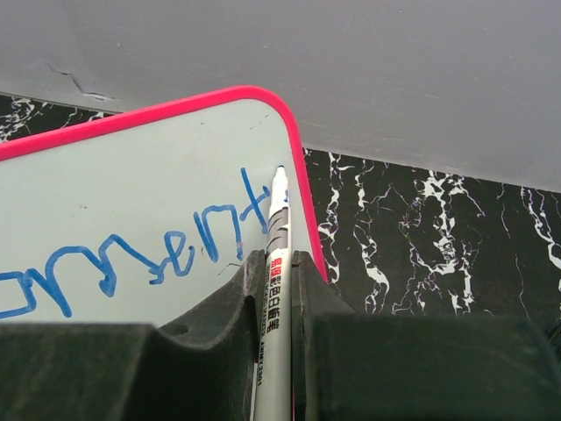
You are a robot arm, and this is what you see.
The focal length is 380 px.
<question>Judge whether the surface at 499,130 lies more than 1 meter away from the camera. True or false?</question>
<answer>False</answer>
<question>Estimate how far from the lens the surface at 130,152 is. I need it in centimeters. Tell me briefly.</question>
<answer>The surface at 130,152 has a depth from the camera of 16.2 centimeters.</answer>
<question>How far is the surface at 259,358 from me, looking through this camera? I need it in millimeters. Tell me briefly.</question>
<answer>The camera is separated from the surface at 259,358 by 105 millimeters.</answer>
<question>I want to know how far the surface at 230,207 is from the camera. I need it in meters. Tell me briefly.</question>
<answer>Seen from the camera, the surface at 230,207 lies at a depth of 0.182 meters.</answer>
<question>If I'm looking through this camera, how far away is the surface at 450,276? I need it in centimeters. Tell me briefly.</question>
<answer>The surface at 450,276 is at a depth of 41.0 centimeters.</answer>
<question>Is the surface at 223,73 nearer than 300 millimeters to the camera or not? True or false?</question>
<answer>False</answer>
